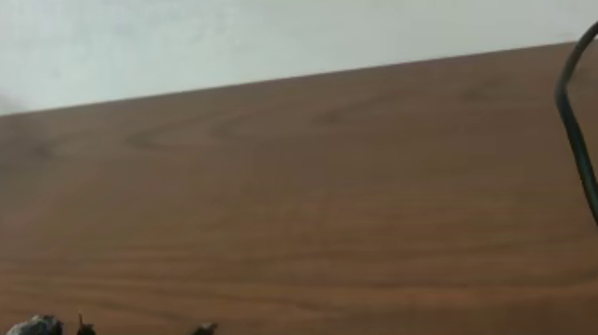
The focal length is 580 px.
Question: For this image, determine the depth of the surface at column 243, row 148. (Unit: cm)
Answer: Its depth is about 52.6 centimetres.

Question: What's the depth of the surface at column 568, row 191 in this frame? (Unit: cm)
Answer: 36.7 centimetres.

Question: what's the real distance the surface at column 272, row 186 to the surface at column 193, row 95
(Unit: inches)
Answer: Best guess: 9.6 inches.

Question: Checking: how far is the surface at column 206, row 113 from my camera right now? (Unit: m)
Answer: Roughly 0.610 metres.

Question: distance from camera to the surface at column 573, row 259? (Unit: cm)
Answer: That's 31.7 centimetres.

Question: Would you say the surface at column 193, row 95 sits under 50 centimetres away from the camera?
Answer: No.

